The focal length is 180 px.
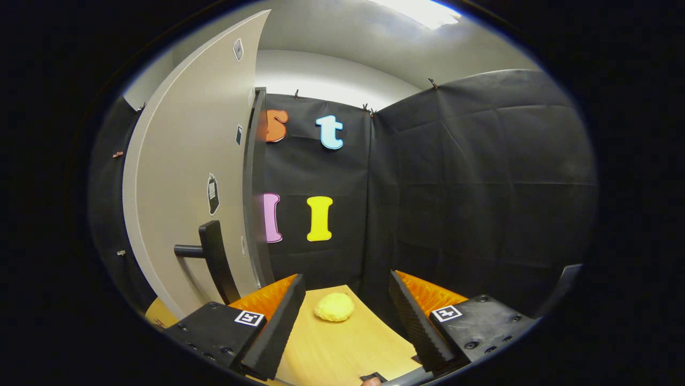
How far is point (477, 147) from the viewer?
1.591ft

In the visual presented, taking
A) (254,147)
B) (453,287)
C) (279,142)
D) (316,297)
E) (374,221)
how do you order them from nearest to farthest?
(254,147) < (453,287) < (316,297) < (279,142) < (374,221)

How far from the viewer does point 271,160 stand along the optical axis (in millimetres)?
852

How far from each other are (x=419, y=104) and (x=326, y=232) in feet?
3.228

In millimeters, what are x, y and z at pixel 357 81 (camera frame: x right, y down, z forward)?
(129, -1186, 1225)

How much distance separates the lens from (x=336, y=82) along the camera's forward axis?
113.1 cm

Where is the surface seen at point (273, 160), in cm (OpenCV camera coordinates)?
(-37.9, -22.9, 85.8)

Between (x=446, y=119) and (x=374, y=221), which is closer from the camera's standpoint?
(x=446, y=119)

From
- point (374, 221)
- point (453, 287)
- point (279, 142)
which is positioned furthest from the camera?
point (374, 221)

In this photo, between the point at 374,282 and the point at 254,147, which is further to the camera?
the point at 374,282

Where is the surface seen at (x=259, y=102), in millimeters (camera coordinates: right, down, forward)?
(-218, -277, 342)

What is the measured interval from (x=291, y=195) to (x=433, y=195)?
28.31 inches

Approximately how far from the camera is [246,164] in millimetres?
336

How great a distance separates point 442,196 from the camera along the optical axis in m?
0.640

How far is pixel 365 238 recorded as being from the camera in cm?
110.8

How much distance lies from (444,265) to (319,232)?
2.316 feet

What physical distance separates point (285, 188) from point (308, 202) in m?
0.157

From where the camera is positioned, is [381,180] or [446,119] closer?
[446,119]

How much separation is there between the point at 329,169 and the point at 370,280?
867mm

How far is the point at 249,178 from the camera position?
0.338 m

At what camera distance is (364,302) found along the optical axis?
103.4 cm

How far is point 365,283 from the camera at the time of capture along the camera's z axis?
1063mm

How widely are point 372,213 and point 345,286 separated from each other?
1.721 feet
